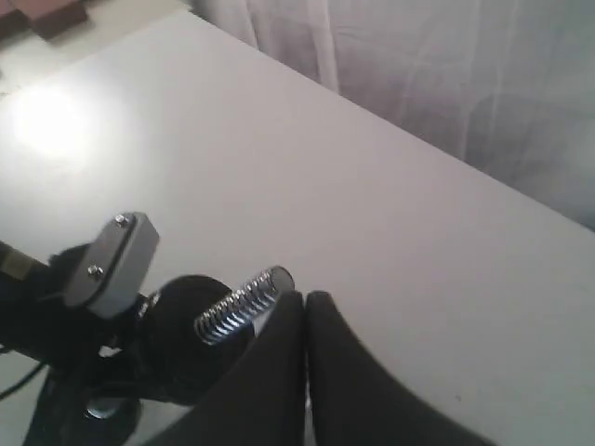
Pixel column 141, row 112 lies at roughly 0.80 m from the camera.
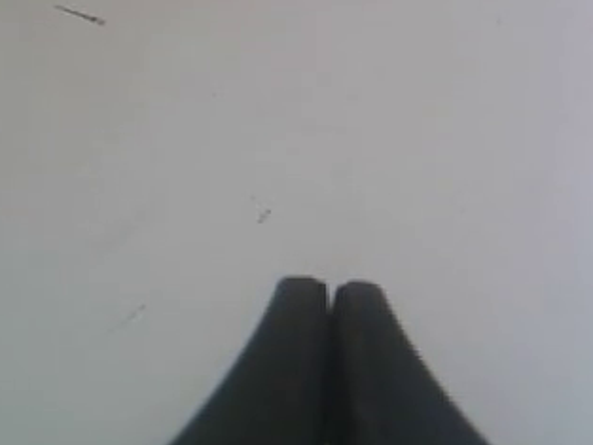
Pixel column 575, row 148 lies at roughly 0.39 m from the camera.
